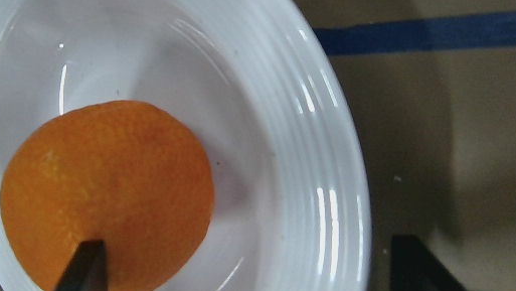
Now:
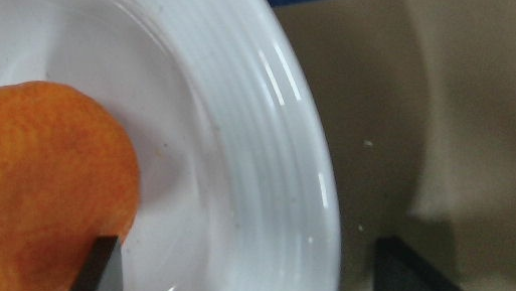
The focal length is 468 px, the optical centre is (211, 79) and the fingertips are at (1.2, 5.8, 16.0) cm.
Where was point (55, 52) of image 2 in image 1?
[128, 75]
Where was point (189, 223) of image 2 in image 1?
[241, 232]
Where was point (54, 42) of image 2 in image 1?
[128, 66]
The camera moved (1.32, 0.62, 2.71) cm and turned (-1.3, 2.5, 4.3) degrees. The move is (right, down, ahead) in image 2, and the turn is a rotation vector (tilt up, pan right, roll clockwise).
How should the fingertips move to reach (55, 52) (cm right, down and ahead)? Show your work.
Match in image 1: (128, 75)
Lens distortion: small
Without the rotation = (128, 75) rotated by (1.3, -2.5, -4.3) degrees = (106, 71)
Disparity in x = 106 - 55 = 51 px
Pixels from centre = 106 - 211 = -105 px
Depth = (focal length * move right - pixels from centre * move ahead) / disparity = (468 * 1.32 - (-105) * 2.71) / 51 = (617.76 - (-284.55)) / 51 = 902.31 / 51 = 17.7 cm
Right of the camera = (x - centre x) * depth / focal length = (55 - 211) * 17.7 / 468 = -5.9 cm
Down from the camera = (y - centre y) * depth / focal length = (52 - 79) * 17.7 / 468 = -1.0 cm
Offset = (right, down, depth) - fingertips = (-5.9, -1.0, 17.7) - (1.2, 5.8, 16.0) = (-7.1, -6.8, 1.7) cm
Between the fingers? no
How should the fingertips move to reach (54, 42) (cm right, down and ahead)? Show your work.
Match in image 1: (128, 66)
Lens distortion: small
Without the rotation = (128, 66) rotated by (1.3, -2.5, -4.3) degrees = (106, 62)
Disparity in x = 106 - 54 = 52 px
Pixels from centre = 106 - 211 = -105 px
Depth = (focal length * move right - pixels from centre * move ahead) / disparity = (468 * 1.32 - (-105) * 2.71) / 52 = (617.76 - (-284.55)) / 52 = 902.31 / 52 = 17.4 cm
Right of the camera = (x - centre x) * depth / focal length = (54 - 211) * 17.4 / 468 = -5.8 cm
Down from the camera = (y - centre y) * depth / focal length = (42 - 79) * 17.4 / 468 = -1.4 cm
Offset = (right, down, depth) - fingertips = (-5.8, -1.4, 17.4) - (1.2, 5.8, 16.0) = (-7.0, -7.2, 1.4) cm
Between the fingers? no
